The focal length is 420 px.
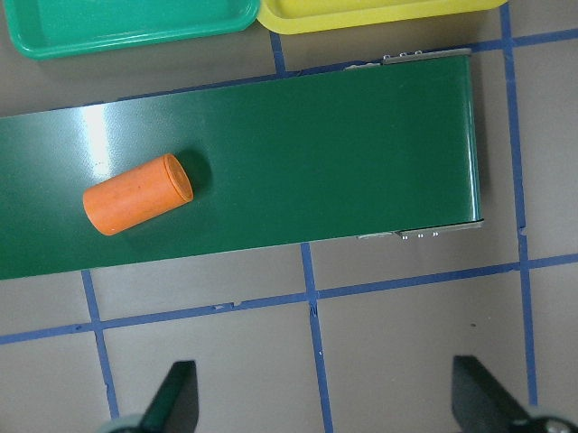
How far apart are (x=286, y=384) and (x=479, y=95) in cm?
38.2

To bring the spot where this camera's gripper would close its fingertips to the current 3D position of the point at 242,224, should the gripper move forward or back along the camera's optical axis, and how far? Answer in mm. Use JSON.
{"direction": "forward", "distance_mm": 229}

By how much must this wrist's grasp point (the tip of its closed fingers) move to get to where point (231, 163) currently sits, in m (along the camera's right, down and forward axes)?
(-0.066, -0.106, 0.224)

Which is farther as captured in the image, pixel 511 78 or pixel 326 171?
pixel 511 78

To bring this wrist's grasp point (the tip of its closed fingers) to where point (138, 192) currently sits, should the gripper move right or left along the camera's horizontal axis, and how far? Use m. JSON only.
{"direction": "left", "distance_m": 0.143}

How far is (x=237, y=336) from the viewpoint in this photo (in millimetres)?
476

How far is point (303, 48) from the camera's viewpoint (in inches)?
17.13

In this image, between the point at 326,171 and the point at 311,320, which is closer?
the point at 326,171

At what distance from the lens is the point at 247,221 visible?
0.389 m

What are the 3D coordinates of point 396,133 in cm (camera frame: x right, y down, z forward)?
(9.5, -7.5, 37.9)

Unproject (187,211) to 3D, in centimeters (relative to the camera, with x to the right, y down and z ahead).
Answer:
(-9.6, -0.5, 39.0)

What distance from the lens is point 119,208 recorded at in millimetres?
364

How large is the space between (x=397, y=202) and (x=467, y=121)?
0.312ft

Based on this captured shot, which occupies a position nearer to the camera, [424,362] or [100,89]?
[100,89]

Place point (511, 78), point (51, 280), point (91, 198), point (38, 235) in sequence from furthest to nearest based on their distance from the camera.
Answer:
point (51, 280), point (511, 78), point (38, 235), point (91, 198)

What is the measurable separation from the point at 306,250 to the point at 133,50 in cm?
27.9

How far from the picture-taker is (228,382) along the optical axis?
48.4cm

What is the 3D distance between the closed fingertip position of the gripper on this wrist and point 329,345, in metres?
0.331

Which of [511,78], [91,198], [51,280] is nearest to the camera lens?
[91,198]

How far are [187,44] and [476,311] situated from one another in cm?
42.7

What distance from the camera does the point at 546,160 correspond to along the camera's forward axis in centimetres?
44.8

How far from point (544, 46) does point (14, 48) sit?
1.809 feet

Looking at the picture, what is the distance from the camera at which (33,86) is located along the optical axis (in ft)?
1.449

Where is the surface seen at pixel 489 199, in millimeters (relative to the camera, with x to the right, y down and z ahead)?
(214, -18, 454)

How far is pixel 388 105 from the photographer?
14.79 inches

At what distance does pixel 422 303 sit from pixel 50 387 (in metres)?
0.439

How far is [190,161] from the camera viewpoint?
385mm
